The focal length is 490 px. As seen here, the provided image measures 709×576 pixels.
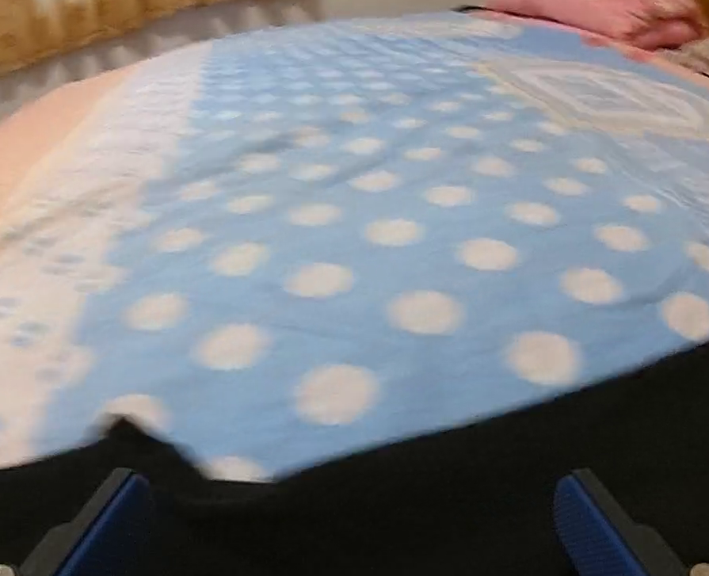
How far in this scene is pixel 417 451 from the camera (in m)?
0.153

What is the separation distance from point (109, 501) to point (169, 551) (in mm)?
54

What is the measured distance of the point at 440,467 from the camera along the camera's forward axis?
5.79 inches

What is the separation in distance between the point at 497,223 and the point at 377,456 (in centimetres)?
17.5

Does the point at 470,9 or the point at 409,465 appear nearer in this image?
the point at 409,465

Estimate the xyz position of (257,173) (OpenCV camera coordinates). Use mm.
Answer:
(-75, -91, 369)

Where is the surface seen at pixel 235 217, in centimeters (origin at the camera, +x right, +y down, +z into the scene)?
(-7.8, -4.8, 31.4)

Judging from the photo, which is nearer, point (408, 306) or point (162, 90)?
point (408, 306)

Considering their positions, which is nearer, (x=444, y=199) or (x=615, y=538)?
(x=615, y=538)

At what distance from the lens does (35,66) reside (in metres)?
1.742

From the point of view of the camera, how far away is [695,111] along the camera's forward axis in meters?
0.496

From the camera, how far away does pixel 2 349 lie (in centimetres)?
22.8

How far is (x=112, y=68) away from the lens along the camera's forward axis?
1.882 metres

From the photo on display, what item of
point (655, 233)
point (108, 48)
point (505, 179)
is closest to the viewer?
point (655, 233)

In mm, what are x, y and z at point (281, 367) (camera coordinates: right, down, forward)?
(-31, 33, 202)

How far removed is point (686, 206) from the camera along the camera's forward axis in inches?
11.31

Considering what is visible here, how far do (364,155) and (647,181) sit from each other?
22.5 centimetres

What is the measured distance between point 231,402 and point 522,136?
33.5cm

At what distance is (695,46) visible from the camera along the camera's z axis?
2.440ft

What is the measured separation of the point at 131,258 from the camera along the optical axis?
0.286 meters

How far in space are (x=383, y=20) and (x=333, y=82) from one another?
2.416 feet

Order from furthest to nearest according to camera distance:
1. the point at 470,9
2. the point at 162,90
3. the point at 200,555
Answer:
the point at 470,9, the point at 162,90, the point at 200,555
